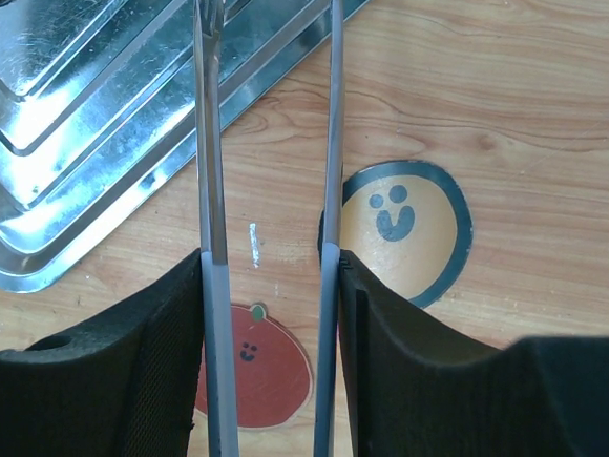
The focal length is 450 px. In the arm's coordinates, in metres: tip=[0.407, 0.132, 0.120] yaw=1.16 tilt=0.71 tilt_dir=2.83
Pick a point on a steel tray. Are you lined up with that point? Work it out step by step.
Steel tray: pixel (63, 153)
Spot straight below the gripper: (298, 207)
Error right in the image ≈ -0.134 m
Error up in the image ≈ 0.029 m
Image right, in the arm's axes = (cos(yaw), sin(yaw)) = (cos(1.16), sin(1.16)) = (0.399, 0.917)
Image up, in the arm's axes = (-sin(yaw), cos(yaw)) = (-0.917, 0.399)
Move = error right × image right + error up × image up = -0.134 × (0.399, 0.917) + 0.029 × (-0.917, 0.399) = (-0.080, -0.111) m
Target = tip + move = (0.407, 0.132) + (-0.080, -0.111) = (0.327, 0.021) m
Distance to move = √((-0.080)² + (-0.111)²) = 0.137 m
Lined up (within 0.02 m)? 0.137 ≥ 0.02, so no
